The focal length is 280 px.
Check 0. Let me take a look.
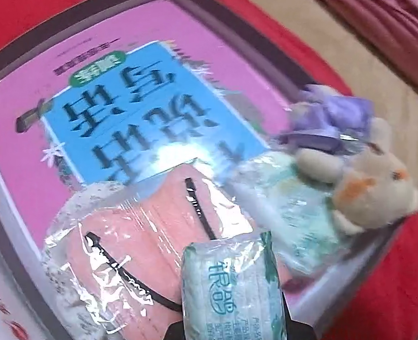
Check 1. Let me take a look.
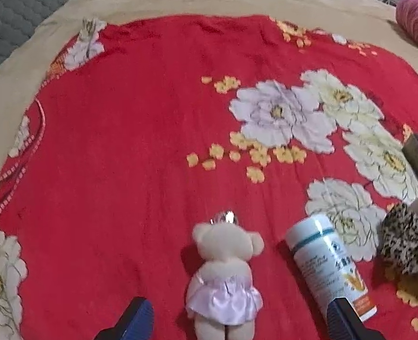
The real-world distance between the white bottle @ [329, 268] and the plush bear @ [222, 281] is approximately 9 centimetres.
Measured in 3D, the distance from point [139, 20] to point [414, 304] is 72 centimetres.
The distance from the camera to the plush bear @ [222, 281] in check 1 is 21 centimetres.
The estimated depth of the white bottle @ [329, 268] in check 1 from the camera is 22 centimetres.
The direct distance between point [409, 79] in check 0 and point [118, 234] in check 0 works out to 37 centimetres.
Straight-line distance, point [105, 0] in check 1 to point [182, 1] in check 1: 26 centimetres.
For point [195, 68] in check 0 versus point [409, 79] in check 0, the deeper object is point [409, 79] in check 0.
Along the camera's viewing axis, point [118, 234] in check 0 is 13 centimetres out.
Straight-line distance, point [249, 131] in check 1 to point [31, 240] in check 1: 30 centimetres.
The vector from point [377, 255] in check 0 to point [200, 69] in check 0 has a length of 19 centimetres.
